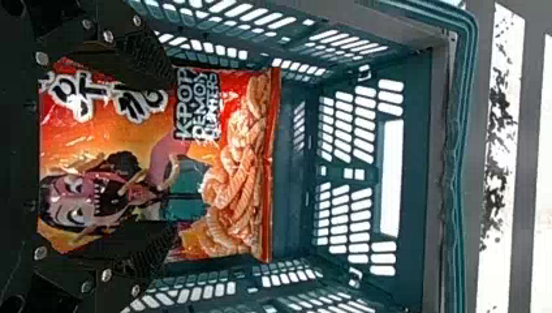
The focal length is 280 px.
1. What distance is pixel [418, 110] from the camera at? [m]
About 0.192 m.
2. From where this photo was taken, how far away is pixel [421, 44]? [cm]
About 18.1 cm.
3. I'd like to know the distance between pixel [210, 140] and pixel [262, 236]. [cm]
About 9.7 cm.
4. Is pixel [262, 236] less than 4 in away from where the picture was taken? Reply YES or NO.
NO.
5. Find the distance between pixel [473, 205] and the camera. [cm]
About 177.5 cm.
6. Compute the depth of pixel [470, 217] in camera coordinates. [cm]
About 176.2 cm.
